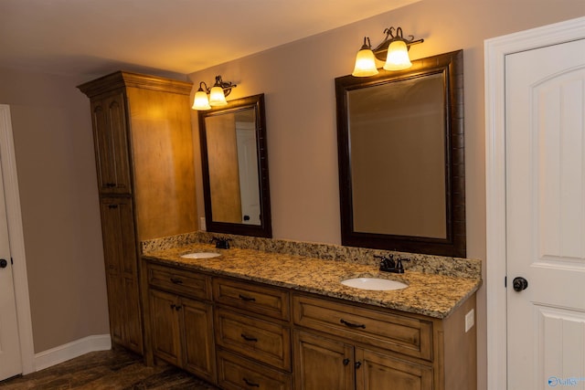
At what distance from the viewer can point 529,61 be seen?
6.13ft

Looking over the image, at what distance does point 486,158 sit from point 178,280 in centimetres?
216

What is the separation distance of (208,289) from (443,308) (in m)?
1.55

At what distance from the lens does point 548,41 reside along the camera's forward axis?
181 cm

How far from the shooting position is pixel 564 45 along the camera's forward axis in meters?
1.78

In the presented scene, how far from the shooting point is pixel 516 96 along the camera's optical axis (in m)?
1.91

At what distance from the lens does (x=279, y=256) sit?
286 centimetres

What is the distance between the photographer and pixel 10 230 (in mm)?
3070

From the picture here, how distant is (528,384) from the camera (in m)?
1.99

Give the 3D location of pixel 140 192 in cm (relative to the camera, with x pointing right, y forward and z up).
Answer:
(-119, 307, 2)

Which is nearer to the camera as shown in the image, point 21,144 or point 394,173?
point 394,173

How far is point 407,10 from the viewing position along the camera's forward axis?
7.22 ft

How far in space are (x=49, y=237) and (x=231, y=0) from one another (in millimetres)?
2500

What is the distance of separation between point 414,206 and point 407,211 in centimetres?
5

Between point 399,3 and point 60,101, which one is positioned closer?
point 399,3

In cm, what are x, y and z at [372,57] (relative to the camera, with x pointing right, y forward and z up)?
(43, 213, 75)

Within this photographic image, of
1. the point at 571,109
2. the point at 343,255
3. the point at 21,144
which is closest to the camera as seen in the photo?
the point at 571,109

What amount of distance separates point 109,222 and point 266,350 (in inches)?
72.9

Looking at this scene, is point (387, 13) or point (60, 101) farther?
point (60, 101)

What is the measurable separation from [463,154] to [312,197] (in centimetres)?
104

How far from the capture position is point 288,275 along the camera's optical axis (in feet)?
7.59

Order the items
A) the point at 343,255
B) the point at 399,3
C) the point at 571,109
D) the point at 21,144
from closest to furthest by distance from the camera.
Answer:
the point at 571,109 < the point at 399,3 < the point at 343,255 < the point at 21,144

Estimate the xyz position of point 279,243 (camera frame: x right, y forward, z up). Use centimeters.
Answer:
(-10, 294, -36)
